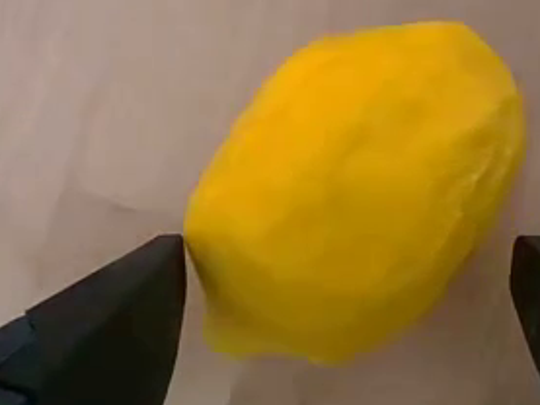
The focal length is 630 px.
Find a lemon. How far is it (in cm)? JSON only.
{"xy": [355, 184], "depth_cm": 9.0}
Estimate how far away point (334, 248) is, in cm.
9.0
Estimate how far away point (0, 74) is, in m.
0.136
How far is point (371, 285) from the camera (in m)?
0.091
